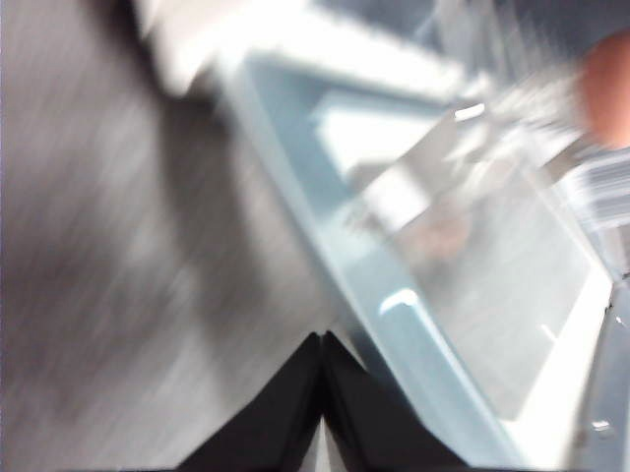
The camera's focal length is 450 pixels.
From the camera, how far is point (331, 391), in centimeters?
9.7
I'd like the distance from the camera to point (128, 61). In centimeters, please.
14.9
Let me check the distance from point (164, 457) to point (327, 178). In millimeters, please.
106
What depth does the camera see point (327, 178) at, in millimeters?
165
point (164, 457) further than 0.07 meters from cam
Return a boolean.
true
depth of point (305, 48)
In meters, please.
0.182
